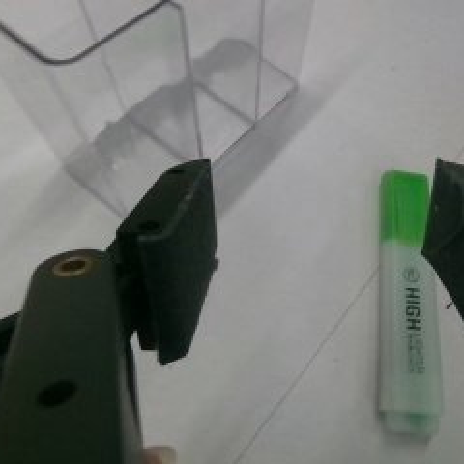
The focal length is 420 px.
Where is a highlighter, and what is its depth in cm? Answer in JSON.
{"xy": [408, 310], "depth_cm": 18.1}
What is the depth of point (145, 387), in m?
0.171
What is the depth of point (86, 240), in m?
0.196
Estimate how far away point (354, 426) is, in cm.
17.4
